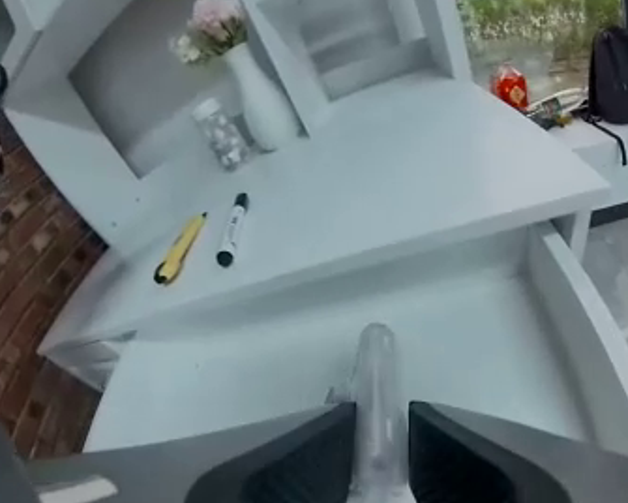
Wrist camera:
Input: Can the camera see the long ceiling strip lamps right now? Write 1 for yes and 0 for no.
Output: 0
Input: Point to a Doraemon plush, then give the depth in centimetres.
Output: The camera can't see the Doraemon plush from here.
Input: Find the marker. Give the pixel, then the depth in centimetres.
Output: (233, 228), 31.6 cm
